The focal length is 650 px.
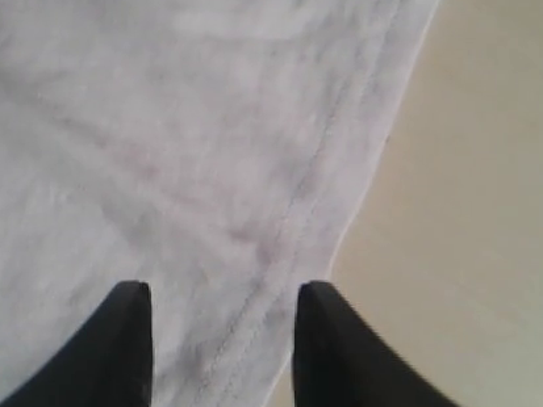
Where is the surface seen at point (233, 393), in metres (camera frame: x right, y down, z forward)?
(-0.013, 0.062, 0.218)

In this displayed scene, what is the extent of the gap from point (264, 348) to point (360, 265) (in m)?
0.043

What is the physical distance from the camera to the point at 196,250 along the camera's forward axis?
0.216 metres

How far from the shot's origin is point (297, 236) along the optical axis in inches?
8.77

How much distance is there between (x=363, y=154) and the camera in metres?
0.227

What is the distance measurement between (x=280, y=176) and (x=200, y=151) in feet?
0.094

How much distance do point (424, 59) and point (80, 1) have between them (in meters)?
0.120

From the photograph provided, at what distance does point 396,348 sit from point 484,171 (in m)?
0.069

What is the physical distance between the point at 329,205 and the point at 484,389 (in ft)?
0.266

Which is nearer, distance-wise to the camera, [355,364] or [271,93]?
[355,364]

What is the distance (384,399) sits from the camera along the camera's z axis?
0.082 meters

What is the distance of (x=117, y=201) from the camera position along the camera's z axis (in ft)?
0.693

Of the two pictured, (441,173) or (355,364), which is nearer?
(355,364)

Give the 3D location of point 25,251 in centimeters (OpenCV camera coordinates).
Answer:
(-7.9, 1.6, 20.6)

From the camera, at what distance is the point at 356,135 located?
0.226 m

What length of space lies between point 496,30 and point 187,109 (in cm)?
11.4

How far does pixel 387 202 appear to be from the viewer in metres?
0.228

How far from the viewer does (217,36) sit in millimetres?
217

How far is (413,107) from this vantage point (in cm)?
23.0

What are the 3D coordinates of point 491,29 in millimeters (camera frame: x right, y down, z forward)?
(78, -62, 234)

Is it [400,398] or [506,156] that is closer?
[400,398]
